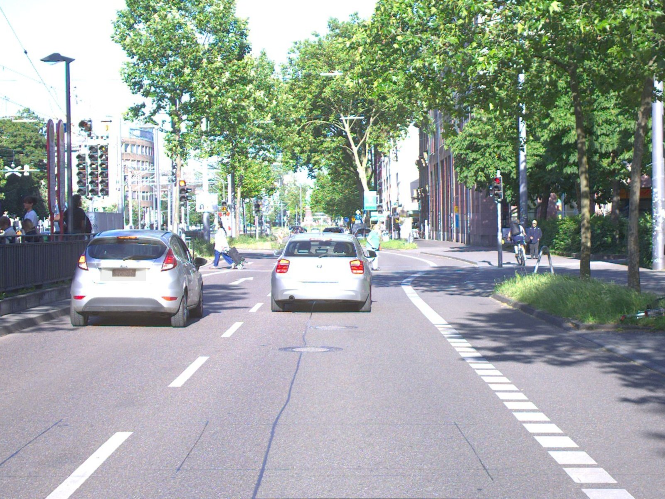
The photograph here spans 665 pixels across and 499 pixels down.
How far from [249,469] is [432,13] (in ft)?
62.2

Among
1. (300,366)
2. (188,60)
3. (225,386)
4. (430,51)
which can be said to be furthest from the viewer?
(188,60)

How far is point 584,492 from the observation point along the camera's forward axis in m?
8.36

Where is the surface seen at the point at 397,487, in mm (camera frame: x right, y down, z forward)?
(389, 1421, 8572)

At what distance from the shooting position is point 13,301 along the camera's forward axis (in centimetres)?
2154

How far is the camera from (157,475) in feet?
29.3

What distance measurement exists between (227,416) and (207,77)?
43.7 meters

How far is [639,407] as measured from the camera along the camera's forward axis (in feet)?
40.6

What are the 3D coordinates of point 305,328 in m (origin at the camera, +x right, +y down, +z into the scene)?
(-0.41, 1.20, 21.78)

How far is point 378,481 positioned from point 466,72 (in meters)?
19.3

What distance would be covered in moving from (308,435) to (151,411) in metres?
1.88

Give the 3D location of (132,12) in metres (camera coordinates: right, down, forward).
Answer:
(-7.88, -9.27, 56.21)

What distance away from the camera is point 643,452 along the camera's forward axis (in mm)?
9932

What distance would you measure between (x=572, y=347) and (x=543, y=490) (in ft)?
33.8

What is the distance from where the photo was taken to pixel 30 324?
66.7ft

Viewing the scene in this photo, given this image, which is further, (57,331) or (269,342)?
(57,331)

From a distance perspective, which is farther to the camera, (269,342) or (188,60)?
(188,60)

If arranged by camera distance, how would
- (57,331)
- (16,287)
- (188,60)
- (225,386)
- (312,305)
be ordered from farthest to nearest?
(188,60), (312,305), (16,287), (57,331), (225,386)

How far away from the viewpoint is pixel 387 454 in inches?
383

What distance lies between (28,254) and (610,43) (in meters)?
11.2

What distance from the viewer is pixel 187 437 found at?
10576 millimetres

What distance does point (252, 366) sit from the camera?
627 inches
